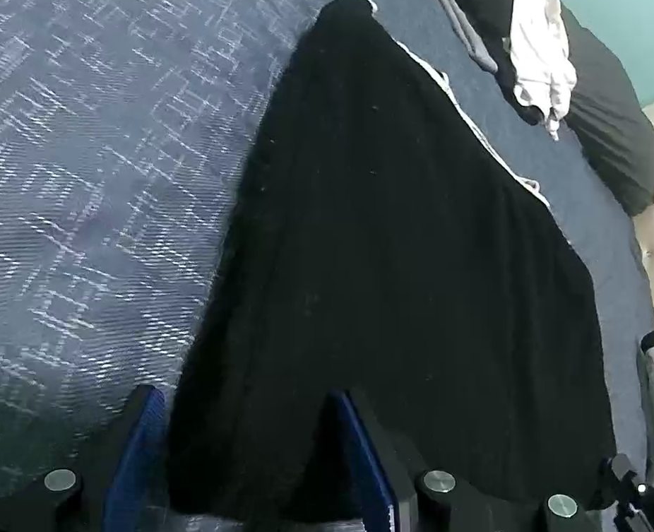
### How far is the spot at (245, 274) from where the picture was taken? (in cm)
The depth is 14 cm.

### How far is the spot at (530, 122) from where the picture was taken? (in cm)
The depth is 63 cm.

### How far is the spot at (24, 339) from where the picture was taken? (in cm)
The depth is 9 cm.

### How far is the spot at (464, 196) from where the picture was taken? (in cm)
The depth is 27 cm.

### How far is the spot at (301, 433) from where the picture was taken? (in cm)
The depth is 13 cm.

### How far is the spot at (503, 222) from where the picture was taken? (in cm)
The depth is 30 cm.

